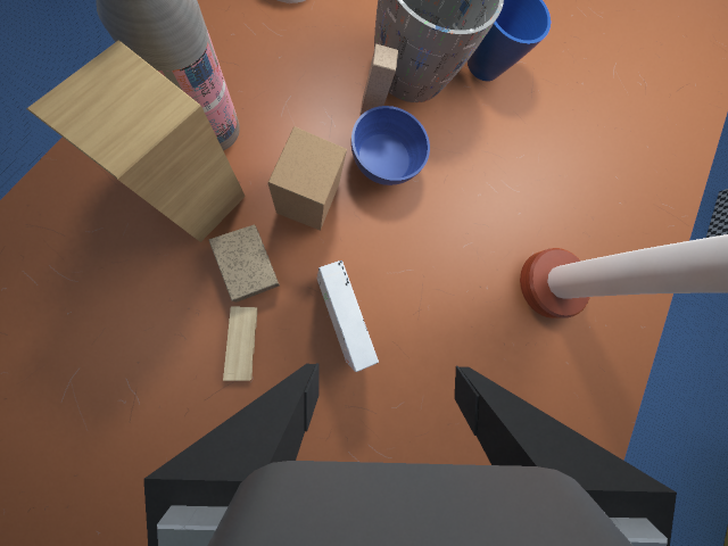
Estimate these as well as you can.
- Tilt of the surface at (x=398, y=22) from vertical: 2°
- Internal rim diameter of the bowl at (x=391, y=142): 0.09 metres
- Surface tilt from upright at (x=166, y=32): 28°
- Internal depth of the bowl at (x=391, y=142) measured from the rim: 0.03 metres
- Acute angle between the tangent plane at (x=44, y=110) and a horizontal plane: 0°
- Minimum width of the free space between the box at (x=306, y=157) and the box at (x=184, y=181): 0.04 metres
